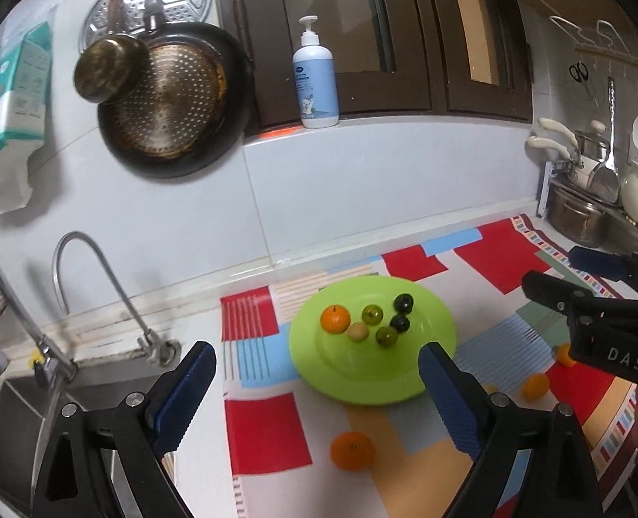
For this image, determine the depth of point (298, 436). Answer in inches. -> The camera is 9.3in from point (298, 436).
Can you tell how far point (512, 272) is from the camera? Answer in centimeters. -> Around 39.5cm.
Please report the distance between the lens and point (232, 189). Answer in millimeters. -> It's roughly 365mm from the lens.
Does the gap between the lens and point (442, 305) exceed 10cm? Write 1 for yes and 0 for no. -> 1
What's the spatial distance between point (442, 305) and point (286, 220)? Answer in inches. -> Around 10.4in, point to point.
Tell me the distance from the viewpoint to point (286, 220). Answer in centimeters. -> Around 41.4cm.
